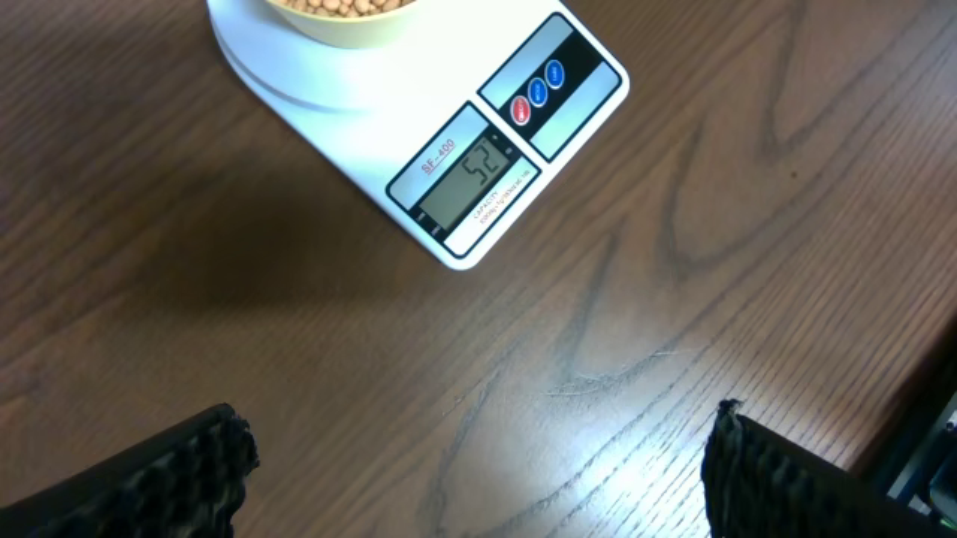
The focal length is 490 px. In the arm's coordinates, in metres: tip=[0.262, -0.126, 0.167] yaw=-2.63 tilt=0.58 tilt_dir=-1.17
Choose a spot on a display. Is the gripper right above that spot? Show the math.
Display: at (476, 168)
Where the gripper would land: (457, 368)
Gap right in the image ≈ 0.008 m
Gap up in the image ≈ 0.108 m
Image right, in the arm's axes = (cos(yaw), sin(yaw)) = (cos(-2.63), sin(-2.63)) = (-0.872, -0.490)
Image up, in the arm's axes = (-sin(yaw), cos(yaw)) = (0.490, -0.872)
Move = gap right × image right + gap up × image up = 0.008 × (-0.872, -0.490) + 0.108 × (0.490, -0.872) = (0.046, -0.098) m
Target = tip + move = (0.262, -0.126) + (0.046, -0.098) = (0.308, -0.224) m
Distance to move = √(0.046² + (-0.098)²) = 0.108 m
Lined up (within 0.02 m)? 0.108 ≥ 0.02, so no
